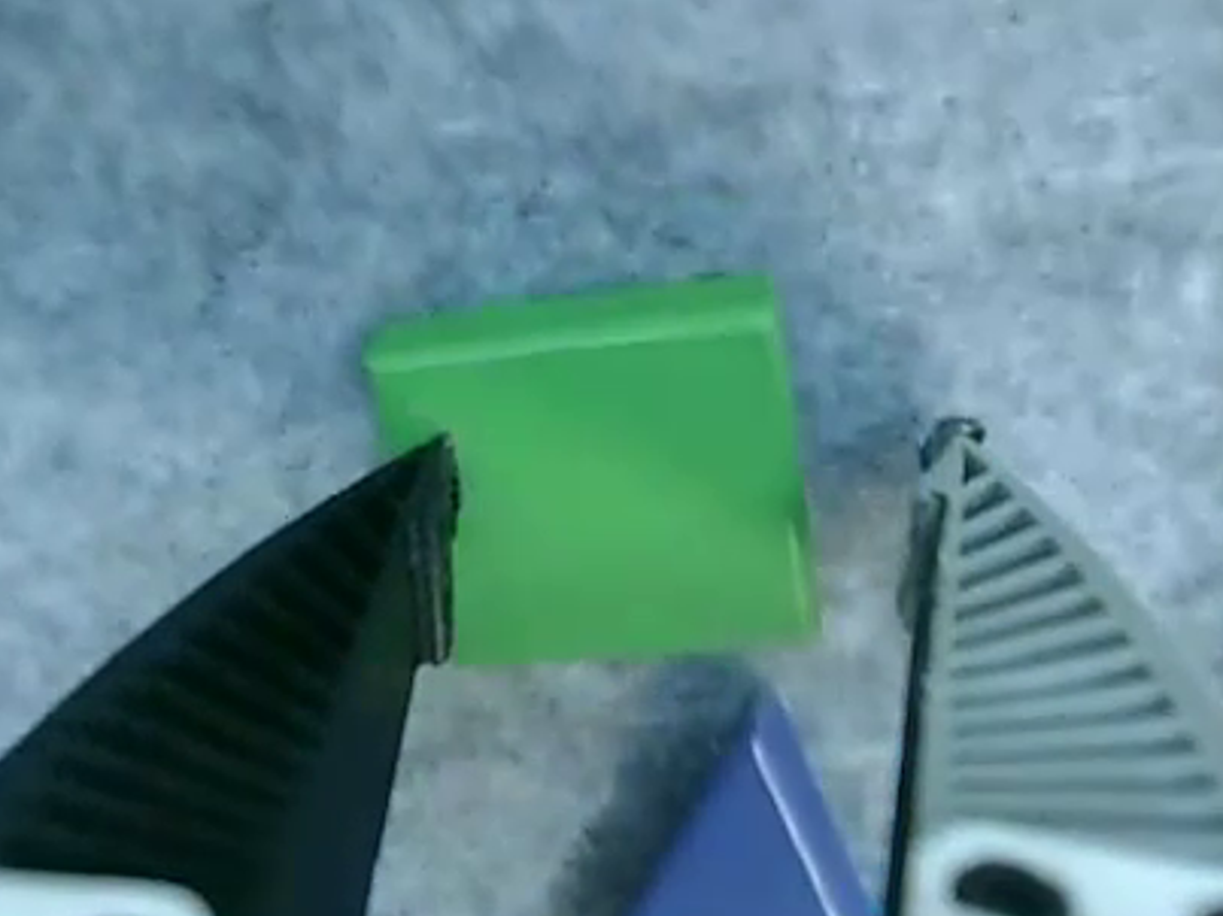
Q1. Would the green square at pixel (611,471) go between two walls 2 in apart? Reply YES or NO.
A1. YES

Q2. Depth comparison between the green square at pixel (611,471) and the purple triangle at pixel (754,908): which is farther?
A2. The purple triangle is farther.

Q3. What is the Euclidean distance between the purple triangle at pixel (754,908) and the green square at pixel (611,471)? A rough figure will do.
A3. I'd say 5 cm.

